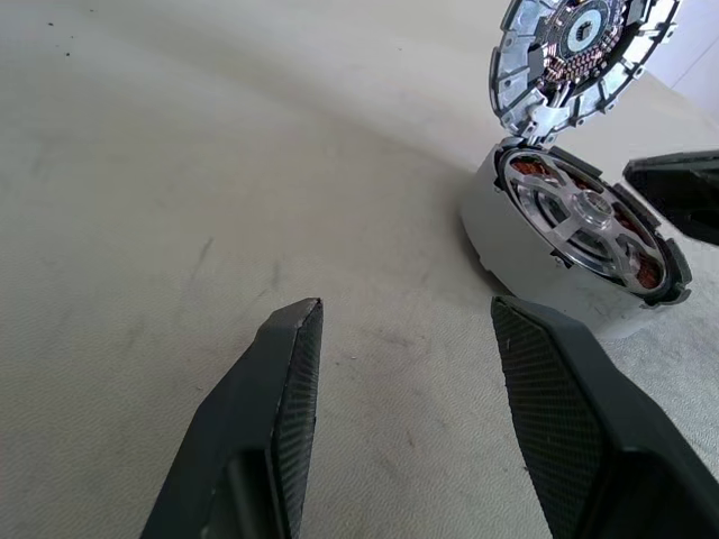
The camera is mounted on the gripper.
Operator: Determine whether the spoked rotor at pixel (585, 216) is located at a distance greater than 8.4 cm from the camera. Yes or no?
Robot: yes
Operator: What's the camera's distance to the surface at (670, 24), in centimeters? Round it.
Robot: 18 cm
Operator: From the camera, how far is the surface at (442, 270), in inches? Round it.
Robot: 7 in
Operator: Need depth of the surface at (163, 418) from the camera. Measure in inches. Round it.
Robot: 4 in
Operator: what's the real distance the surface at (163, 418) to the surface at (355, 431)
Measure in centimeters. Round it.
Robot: 4 cm
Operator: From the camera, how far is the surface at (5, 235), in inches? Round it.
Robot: 4 in
